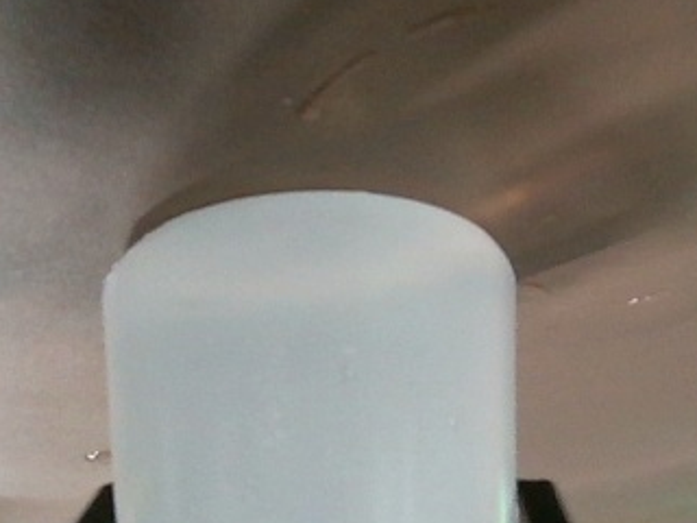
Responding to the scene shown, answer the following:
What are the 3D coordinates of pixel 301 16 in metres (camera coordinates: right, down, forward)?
(-0.005, -0.026, 0.088)

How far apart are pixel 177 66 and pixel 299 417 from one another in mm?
50

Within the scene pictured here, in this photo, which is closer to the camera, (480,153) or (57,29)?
(57,29)

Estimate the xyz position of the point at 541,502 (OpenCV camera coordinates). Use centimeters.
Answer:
(3.3, 4.0, 14.4)

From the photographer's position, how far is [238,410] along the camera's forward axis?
0.12m

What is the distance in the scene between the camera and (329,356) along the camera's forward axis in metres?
0.12

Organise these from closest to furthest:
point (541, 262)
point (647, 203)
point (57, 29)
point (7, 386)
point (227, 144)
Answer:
point (57, 29) < point (227, 144) < point (647, 203) < point (541, 262) < point (7, 386)

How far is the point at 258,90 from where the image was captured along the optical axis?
10.0cm

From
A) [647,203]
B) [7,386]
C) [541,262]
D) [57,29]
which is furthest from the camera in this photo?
[7,386]

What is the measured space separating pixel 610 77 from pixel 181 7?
5.1 cm

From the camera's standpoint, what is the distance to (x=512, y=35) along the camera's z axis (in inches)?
3.63

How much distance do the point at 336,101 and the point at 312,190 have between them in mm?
26

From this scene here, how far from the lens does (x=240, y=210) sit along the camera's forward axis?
0.416ft

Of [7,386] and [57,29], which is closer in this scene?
[57,29]

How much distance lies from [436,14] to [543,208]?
5.3 cm

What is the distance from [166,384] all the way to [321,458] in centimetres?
2.5

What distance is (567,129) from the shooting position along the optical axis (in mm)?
111

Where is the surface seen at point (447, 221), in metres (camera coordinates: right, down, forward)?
(0.016, -0.006, 0.133)

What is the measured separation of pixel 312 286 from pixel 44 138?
40 mm

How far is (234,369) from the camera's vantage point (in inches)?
4.71

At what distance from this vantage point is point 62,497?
1.206ft

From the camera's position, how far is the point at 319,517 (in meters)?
0.12

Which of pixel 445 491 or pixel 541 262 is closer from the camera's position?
pixel 445 491
